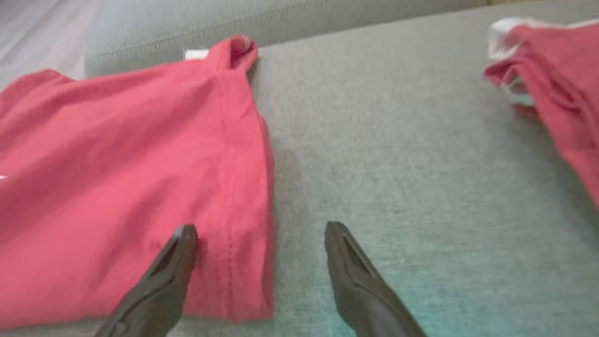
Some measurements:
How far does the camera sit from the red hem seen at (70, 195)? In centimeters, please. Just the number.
12.9
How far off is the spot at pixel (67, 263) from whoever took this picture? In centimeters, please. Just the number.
10.6
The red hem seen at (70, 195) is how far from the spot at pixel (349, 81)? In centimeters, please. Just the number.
16.4
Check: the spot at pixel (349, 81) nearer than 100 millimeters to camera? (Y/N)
N
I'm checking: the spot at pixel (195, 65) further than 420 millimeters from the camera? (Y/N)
N
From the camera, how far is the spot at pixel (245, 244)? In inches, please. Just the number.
4.0
